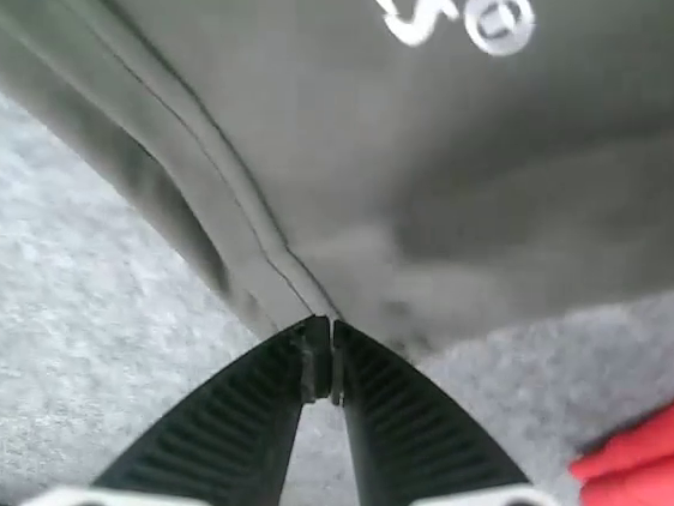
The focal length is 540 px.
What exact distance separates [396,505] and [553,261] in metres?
0.101

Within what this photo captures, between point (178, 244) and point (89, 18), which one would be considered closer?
point (89, 18)

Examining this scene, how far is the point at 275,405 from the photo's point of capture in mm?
102

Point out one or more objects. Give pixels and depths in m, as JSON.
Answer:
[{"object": "dark shirt", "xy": [449, 137], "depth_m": 0.141}]

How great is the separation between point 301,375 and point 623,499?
13.6 centimetres

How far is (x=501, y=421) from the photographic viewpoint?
0.201 metres

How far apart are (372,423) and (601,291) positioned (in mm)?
100

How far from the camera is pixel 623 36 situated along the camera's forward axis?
0.399 feet

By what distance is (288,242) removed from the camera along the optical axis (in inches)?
6.47

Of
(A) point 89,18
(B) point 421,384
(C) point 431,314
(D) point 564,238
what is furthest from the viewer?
(C) point 431,314

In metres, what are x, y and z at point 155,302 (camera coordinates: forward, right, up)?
(0.189, -0.062, -0.017)

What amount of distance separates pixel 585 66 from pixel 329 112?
0.209 ft

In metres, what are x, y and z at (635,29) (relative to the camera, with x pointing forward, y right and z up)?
(0.120, 0.068, 0.051)

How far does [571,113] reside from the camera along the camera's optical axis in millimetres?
133

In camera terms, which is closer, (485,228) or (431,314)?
(485,228)

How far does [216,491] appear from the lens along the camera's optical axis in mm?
83

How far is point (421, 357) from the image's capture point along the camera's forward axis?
18.8 cm

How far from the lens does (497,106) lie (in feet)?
0.441
